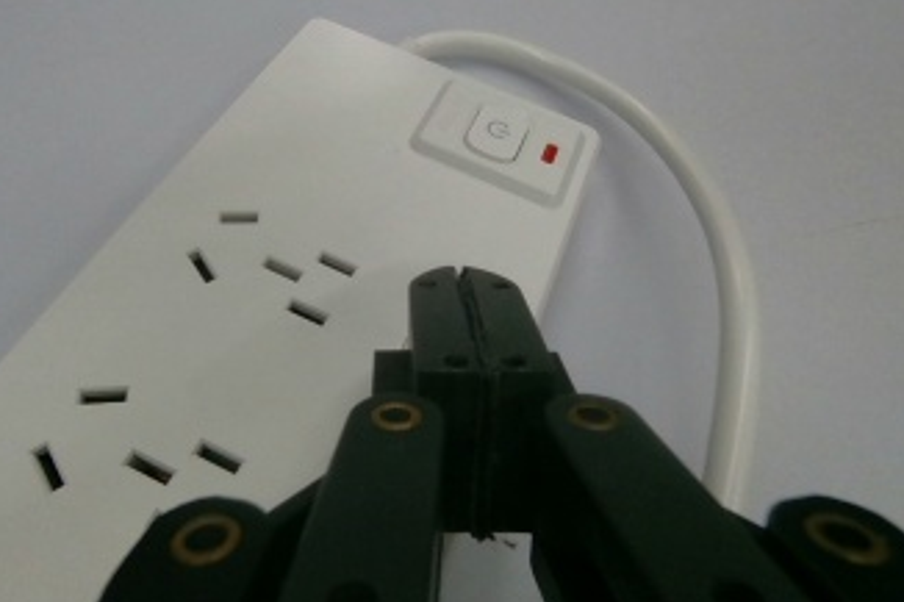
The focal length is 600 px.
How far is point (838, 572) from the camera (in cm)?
5.2
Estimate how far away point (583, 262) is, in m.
0.164
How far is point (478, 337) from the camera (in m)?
0.086
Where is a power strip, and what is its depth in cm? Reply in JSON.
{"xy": [372, 173], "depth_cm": 13.8}
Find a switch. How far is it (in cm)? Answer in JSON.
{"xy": [497, 134], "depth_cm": 14.7}
